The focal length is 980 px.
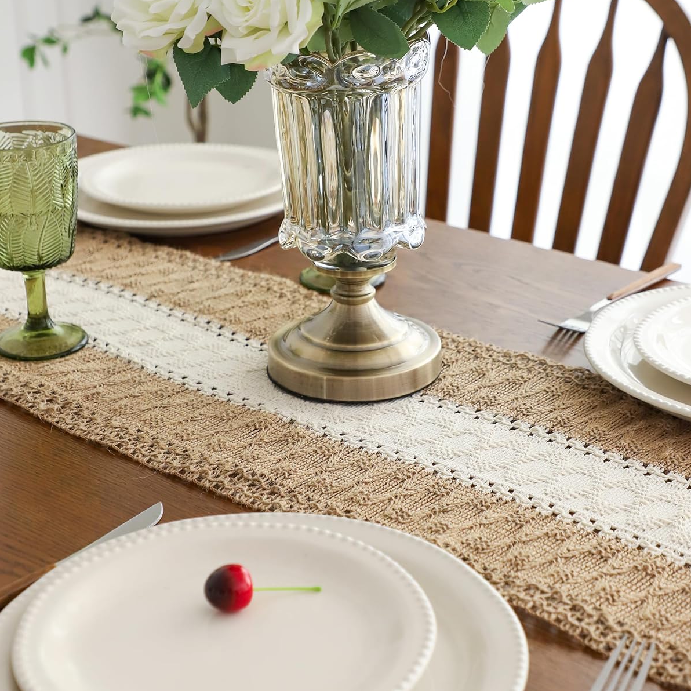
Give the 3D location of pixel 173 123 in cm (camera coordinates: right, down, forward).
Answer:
(-60, -78, 342)

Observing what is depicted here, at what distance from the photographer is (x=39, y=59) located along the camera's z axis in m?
3.25

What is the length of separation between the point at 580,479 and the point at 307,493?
0.21 metres

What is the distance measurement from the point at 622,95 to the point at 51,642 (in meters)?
1.91

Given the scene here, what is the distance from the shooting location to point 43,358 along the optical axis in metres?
0.95

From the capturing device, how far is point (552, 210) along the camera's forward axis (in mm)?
2374

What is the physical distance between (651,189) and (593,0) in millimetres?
423

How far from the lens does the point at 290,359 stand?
899 millimetres

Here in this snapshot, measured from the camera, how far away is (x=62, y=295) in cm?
110

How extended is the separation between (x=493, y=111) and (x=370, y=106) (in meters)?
0.78

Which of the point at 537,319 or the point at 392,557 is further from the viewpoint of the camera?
the point at 537,319

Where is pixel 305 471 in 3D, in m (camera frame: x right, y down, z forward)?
(-0.03, 0.10, 0.76)

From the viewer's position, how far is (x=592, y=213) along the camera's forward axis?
7.93 ft

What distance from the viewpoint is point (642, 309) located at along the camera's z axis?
3.27 feet

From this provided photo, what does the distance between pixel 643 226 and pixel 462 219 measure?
19.8 inches

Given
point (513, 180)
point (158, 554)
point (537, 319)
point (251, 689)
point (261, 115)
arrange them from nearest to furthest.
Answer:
point (251, 689)
point (158, 554)
point (537, 319)
point (513, 180)
point (261, 115)

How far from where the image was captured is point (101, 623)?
551 millimetres

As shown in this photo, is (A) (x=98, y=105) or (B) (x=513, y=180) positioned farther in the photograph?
(A) (x=98, y=105)

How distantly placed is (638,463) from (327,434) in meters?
0.25

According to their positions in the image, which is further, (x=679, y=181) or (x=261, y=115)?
(x=261, y=115)

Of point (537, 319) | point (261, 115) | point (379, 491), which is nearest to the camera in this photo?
point (379, 491)

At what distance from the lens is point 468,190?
8.23ft

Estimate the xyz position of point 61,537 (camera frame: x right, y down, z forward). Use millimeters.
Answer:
(-197, 133, 680)
